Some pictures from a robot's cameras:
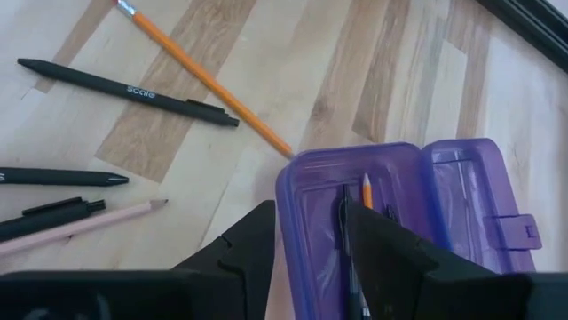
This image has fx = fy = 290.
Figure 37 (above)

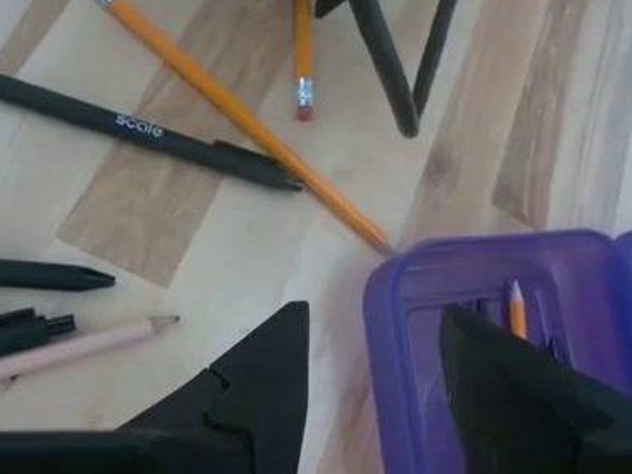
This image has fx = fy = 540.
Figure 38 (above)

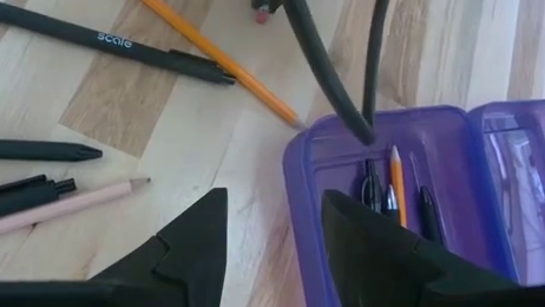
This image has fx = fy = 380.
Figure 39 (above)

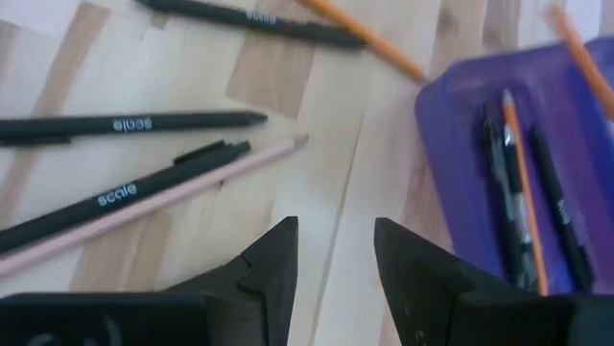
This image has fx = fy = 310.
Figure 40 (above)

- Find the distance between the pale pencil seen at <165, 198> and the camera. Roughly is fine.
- 17 cm
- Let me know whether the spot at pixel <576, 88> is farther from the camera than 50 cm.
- no
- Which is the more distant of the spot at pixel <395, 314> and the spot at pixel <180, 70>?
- the spot at pixel <180, 70>
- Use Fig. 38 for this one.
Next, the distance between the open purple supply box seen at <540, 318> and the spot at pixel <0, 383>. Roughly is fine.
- 25 cm
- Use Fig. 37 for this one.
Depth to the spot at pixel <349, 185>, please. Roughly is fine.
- 26 cm
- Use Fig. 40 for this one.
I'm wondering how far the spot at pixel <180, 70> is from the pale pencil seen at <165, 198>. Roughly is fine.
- 8 cm
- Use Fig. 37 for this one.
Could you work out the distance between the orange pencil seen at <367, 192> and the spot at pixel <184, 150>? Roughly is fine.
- 16 cm
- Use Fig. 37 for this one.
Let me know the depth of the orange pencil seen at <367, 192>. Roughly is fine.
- 26 cm
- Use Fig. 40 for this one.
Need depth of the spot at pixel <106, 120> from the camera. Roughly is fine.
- 16 cm
